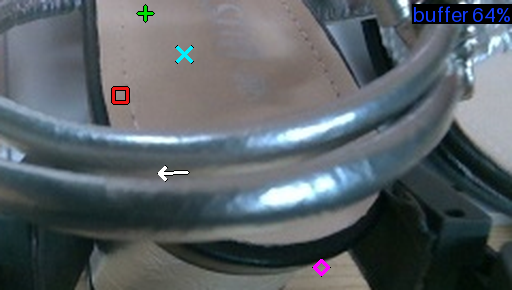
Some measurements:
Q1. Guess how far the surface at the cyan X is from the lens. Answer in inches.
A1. I'd say 3.2 inches.

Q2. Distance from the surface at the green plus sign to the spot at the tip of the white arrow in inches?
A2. Roughly 1.8 inches.

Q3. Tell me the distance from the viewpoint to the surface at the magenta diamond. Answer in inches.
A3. Depth: 5.6 inches.

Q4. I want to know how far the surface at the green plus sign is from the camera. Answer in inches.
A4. The depth is 3.4 inches.

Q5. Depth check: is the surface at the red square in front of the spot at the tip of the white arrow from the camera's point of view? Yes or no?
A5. No

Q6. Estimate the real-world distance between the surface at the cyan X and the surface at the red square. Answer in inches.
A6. Close to 0.6 inches.

